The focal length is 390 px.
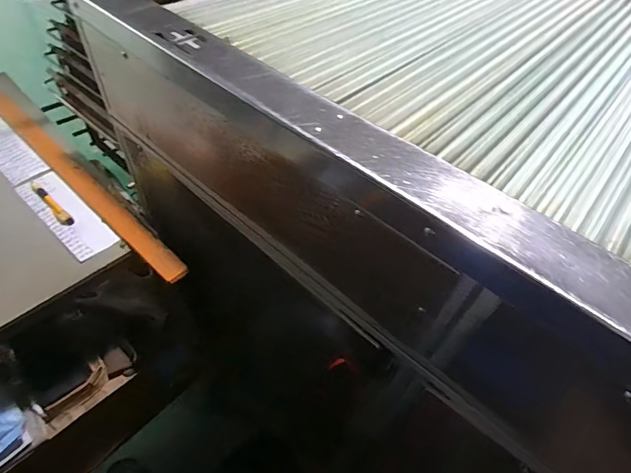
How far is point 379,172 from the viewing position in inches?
11.83

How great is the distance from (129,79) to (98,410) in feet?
2.333

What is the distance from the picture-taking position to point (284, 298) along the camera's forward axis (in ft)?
4.023

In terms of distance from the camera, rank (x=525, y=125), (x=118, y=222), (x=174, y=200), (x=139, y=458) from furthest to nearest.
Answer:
(x=139, y=458), (x=174, y=200), (x=118, y=222), (x=525, y=125)

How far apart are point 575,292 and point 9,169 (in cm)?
78.8

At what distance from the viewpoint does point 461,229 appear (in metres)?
0.272

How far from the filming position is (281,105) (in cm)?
34.7

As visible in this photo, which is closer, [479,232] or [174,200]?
[479,232]

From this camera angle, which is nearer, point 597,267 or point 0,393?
point 597,267

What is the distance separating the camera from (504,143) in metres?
0.500

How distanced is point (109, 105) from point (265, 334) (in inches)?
32.61

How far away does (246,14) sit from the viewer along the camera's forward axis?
0.500m

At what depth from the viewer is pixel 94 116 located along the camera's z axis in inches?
40.33

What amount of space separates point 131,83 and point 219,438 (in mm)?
1007

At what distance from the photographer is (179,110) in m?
0.457

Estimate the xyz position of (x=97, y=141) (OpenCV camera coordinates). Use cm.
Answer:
(-62.1, -27.1, 110.4)

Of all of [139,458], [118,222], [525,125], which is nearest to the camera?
[525,125]

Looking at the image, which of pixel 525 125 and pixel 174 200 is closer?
pixel 525 125

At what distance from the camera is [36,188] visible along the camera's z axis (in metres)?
0.597

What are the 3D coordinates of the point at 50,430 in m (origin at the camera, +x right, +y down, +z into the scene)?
(-0.423, 0.310, 0.617)

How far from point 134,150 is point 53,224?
0.162 meters

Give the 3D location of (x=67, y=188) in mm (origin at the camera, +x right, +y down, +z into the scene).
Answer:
(-397, -78, 620)

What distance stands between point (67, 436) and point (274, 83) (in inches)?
33.96
